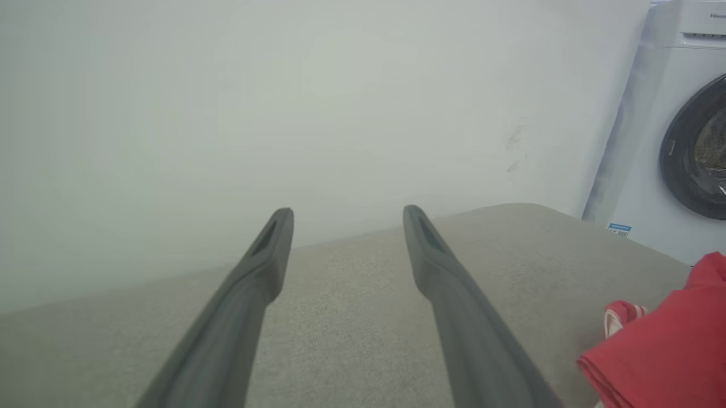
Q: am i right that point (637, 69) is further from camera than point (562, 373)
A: yes
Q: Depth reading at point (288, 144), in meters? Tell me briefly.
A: Approximately 0.537 meters.
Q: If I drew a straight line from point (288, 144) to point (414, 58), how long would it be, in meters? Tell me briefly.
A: Estimated: 0.323 meters.
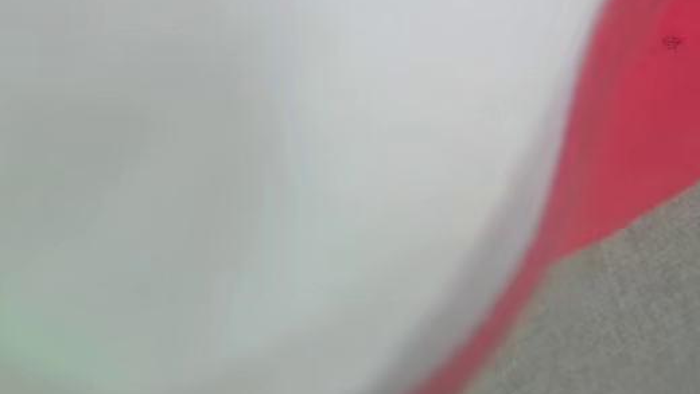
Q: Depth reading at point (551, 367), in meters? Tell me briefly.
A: Approximately 0.159 meters.
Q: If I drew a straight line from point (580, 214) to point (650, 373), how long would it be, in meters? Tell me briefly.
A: Estimated: 0.046 meters.
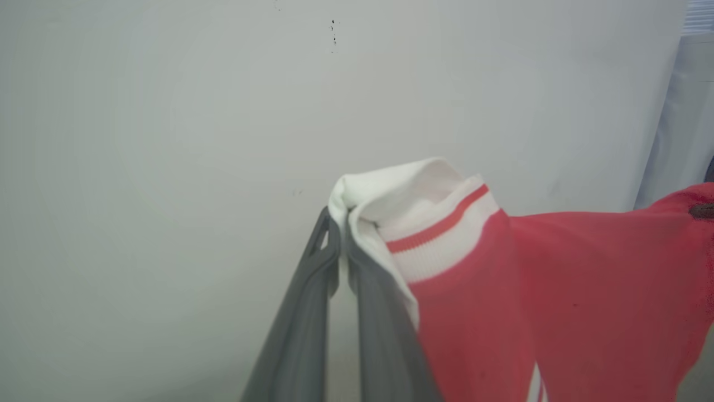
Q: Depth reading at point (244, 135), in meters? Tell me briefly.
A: Approximately 0.363 meters.
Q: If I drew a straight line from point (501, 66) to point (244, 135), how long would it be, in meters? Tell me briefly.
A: Estimated: 0.439 meters.
